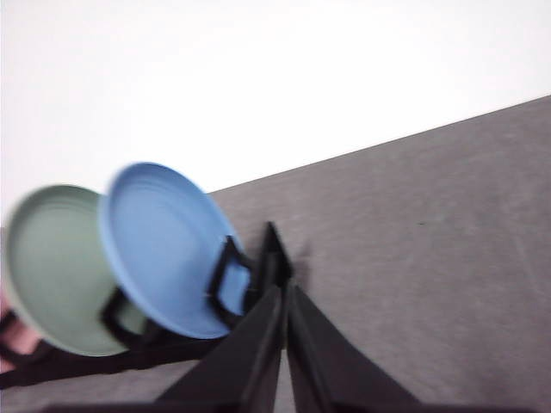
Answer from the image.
[INFO] the surface at (343,91) depth estimate: 69.0 centimeters
[INFO] measured depth of the green plate @ (56,268): 40.8 centimeters
[INFO] the blue plate @ (168,245) distance from viewpoint: 41.2 centimeters
